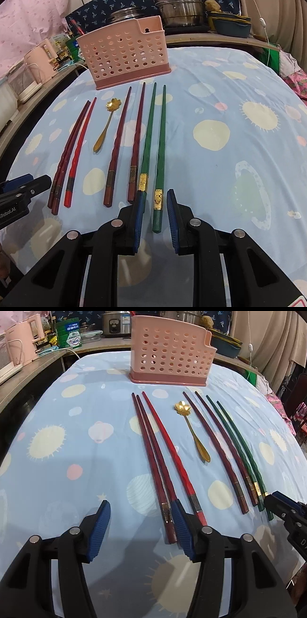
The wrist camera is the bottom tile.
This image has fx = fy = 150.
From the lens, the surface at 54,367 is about 0.42 m away.
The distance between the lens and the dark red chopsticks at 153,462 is 0.16 m.
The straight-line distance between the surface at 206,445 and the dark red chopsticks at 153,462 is 0.08 m.
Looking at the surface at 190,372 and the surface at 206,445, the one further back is the surface at 190,372.
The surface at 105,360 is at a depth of 0.35 m.
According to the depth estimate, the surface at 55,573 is 0.08 m from the camera.
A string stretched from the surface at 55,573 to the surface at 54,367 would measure 0.72 m.
